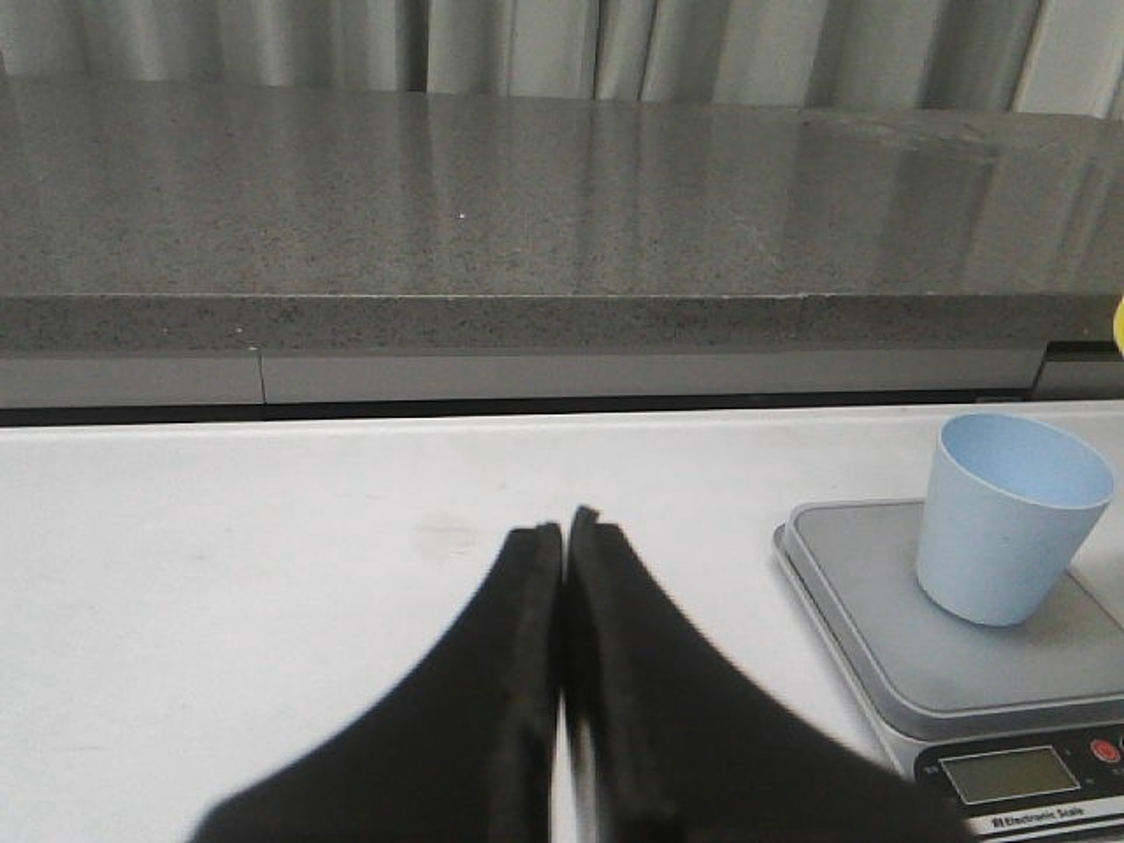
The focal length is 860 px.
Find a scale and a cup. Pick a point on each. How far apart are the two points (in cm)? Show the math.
Scale: pixel (1001, 719), depth ≈ 37.2 cm
Cup: pixel (1015, 531), depth ≈ 37.0 cm
Offset in the image plane ≈ 8.1 cm
Depth offset = 37.2 − 37.0 = 0.2 cm
Straight-line distance = √(offset in the image plane² + depth offset²) = √(8.1² + 0.2²) = 8.1 cm
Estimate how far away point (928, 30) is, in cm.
114.2
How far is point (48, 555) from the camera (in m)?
0.47
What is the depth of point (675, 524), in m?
0.53
